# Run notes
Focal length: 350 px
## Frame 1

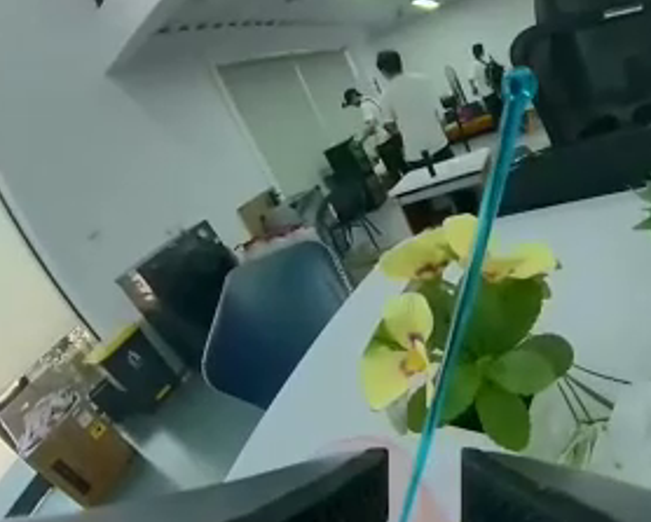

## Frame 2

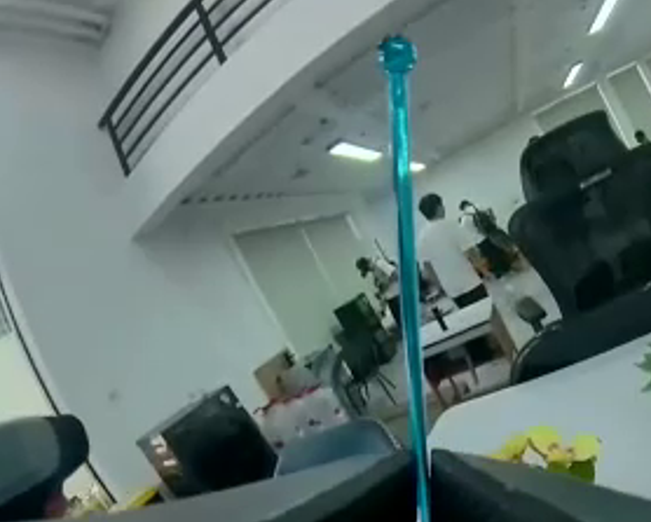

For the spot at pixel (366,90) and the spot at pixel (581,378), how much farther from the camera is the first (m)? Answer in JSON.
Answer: {"estimate_m": 2.625}
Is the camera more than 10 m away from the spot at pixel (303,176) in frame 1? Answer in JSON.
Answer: {"estimate": false}
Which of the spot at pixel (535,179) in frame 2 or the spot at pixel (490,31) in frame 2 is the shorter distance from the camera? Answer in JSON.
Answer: {"estimate": "spot at pixel (535,179) in frame 2"}
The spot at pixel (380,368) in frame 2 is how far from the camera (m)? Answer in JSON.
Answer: {"estimate_m": 4.055}
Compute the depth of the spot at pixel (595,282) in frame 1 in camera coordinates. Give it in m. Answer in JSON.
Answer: {"estimate_m": 0.254}
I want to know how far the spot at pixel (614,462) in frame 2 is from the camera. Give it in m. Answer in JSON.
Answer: {"estimate_m": 0.254}
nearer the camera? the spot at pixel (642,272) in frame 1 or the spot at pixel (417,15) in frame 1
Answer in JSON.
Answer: {"estimate": "spot at pixel (642,272) in frame 1"}
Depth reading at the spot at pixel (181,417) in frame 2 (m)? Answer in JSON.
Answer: {"estimate_m": 1.996}
